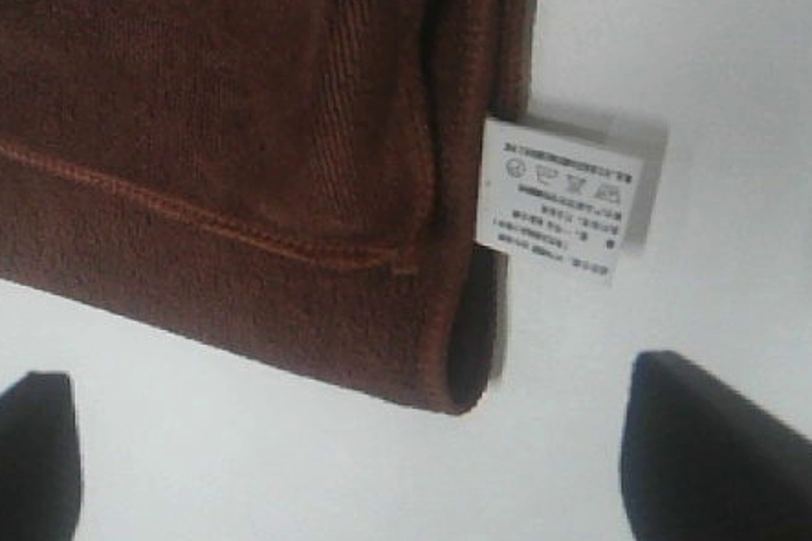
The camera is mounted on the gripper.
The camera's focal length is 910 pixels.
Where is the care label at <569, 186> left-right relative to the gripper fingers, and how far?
Right by 4.3 cm.
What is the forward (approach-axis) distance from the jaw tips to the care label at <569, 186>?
5.7 cm.
